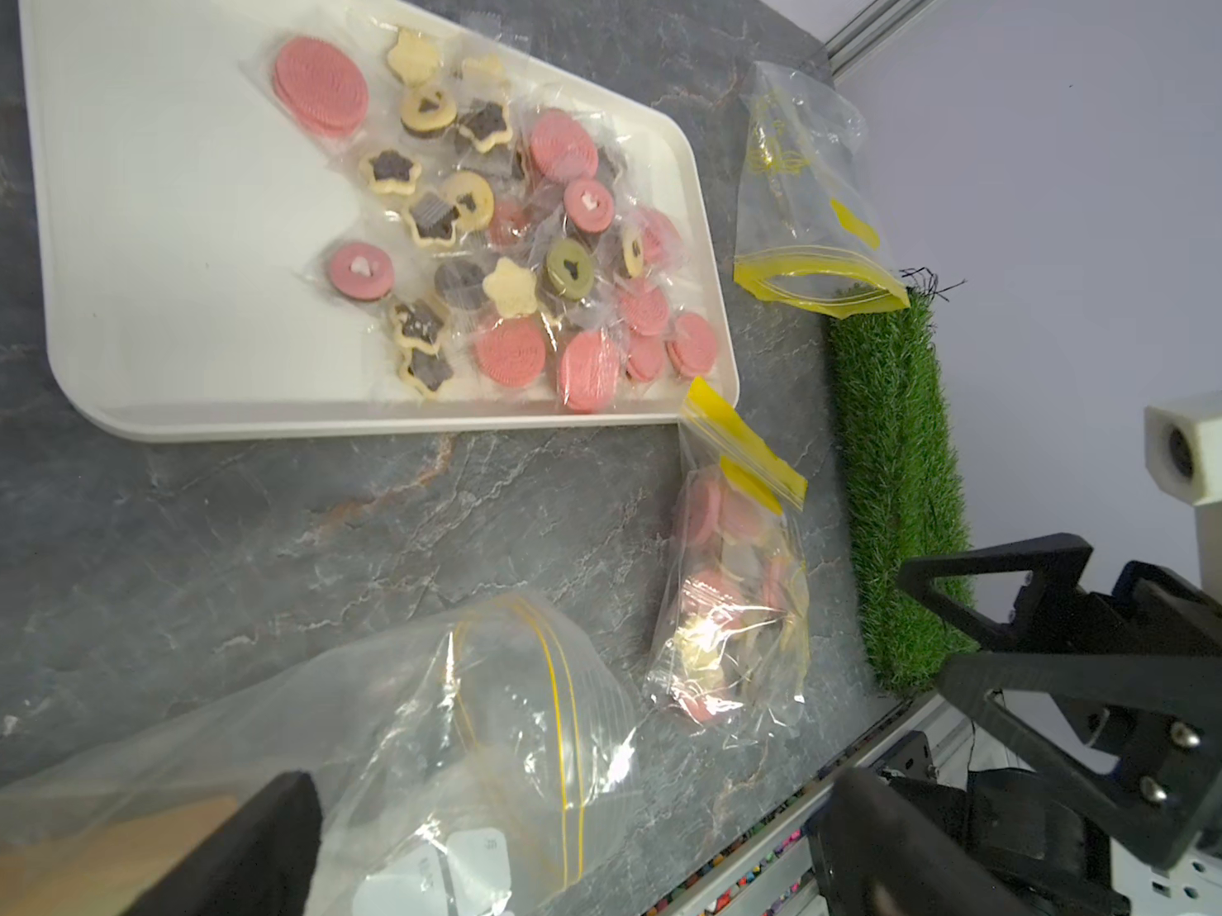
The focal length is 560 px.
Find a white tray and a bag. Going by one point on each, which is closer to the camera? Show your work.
White tray: at (193, 201), depth ≈ 24.6 cm
Bag: at (815, 263), depth ≈ 46.7 cm
Comparison: 24.6 < 46.7
Closer to the camera: white tray
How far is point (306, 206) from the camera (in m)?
0.274
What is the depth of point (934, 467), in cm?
52.9
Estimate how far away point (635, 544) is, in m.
0.368
